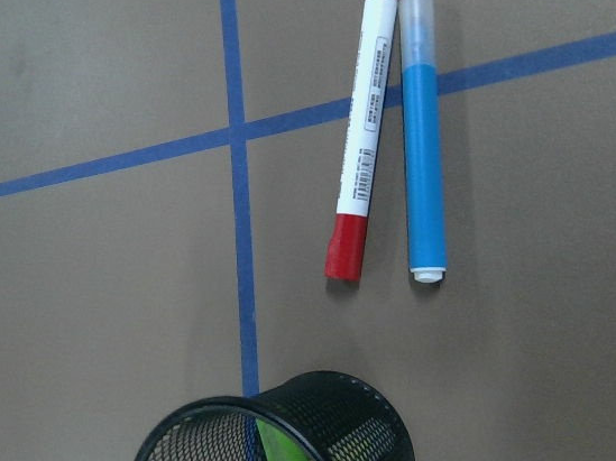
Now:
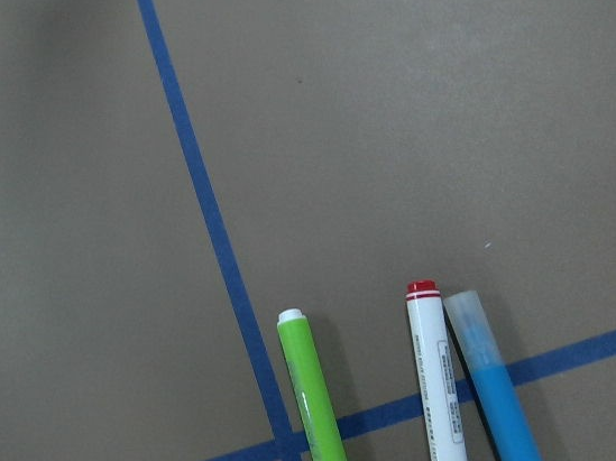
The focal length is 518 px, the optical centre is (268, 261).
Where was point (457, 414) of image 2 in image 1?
[376, 107]
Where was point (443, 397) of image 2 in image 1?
[368, 88]
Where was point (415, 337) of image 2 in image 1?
[361, 34]
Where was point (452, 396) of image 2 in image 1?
[377, 89]
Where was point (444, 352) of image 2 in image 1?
[382, 49]
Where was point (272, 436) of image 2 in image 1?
[227, 124]
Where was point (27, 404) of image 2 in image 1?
[51, 85]
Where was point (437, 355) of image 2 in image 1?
[373, 49]
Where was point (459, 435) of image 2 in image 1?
[373, 125]
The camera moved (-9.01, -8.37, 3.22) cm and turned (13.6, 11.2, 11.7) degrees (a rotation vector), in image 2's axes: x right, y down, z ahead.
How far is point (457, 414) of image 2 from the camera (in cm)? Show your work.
Same point in image 1: (376, 107)
Lens distortion: small
With the camera's turn undone = (376, 107) rotated by (-13.6, -11.2, -11.7) degrees = (252, 228)
Shift in x = 252 - 457 = -205 px
Pixels from centre = 252 - 268 = -16 px
Depth = (focal length * move right - pixels from centre * move ahead) / shift = (518 * (-9.01) - (-16) * 3.22) / (-205) = (-4667.18 - (-51.52)) / (-205) = -4615.66 / (-205) = 22.5 cm
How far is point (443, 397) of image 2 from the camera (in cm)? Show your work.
Same point in image 1: (368, 88)
Lens distortion: small
With the camera's turn undone = (368, 88) rotated by (-13.6, -11.2, -11.7) degrees = (241, 212)
Shift in x = 241 - 443 = -202 px
Pixels from centre = 241 - 268 = -27 px
Depth = (focal length * move right - pixels from centre * move ahead) / shift = (518 * (-9.01) - (-27) * 3.22) / (-202) = (-4667.18 - (-86.94)) / (-202) = -4580.24 / (-202) = 22.7 cm
